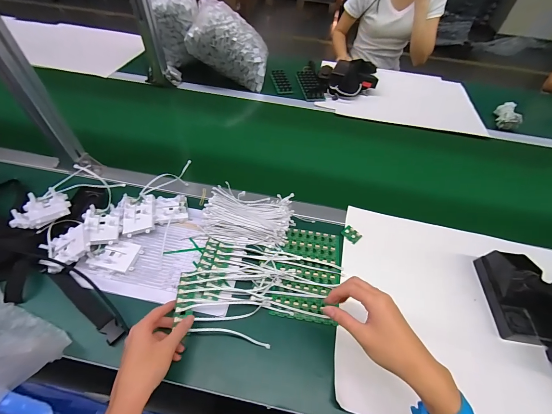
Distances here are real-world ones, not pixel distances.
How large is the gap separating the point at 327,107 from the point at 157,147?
689 millimetres

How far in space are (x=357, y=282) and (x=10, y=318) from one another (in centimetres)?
53.9

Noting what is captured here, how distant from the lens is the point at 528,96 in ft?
3.636

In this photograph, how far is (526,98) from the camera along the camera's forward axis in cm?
111.4

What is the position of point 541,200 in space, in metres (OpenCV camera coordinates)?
(1.335, -0.029, 1.360)

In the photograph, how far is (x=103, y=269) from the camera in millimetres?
501

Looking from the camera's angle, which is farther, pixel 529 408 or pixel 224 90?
pixel 224 90

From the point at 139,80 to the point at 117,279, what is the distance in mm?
730

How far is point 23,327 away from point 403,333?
0.559m

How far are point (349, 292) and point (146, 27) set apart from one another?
0.869m

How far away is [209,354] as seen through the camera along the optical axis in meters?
0.420

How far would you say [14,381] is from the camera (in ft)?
1.018

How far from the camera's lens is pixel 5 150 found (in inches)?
32.88

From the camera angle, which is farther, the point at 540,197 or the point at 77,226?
the point at 540,197

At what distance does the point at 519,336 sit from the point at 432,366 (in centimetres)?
27.5

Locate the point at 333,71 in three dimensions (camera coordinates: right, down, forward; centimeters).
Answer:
(19.8, -46.4, 92.8)

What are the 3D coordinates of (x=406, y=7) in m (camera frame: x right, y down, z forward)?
(0.508, -0.774, 1.054)

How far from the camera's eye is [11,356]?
329 mm

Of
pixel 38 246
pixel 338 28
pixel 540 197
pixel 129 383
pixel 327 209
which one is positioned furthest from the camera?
pixel 540 197

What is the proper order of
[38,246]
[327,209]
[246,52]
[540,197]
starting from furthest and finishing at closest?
[540,197]
[246,52]
[327,209]
[38,246]

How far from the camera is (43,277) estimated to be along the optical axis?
47.7cm

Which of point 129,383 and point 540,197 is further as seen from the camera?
point 540,197

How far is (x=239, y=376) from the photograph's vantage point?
1.319ft
